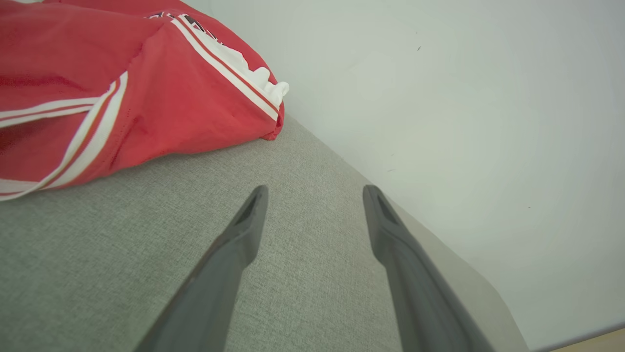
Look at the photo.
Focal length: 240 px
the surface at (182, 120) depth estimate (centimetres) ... 18.7
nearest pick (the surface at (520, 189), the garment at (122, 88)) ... garment at (122, 88)
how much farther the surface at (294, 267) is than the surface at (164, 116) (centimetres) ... 4.2
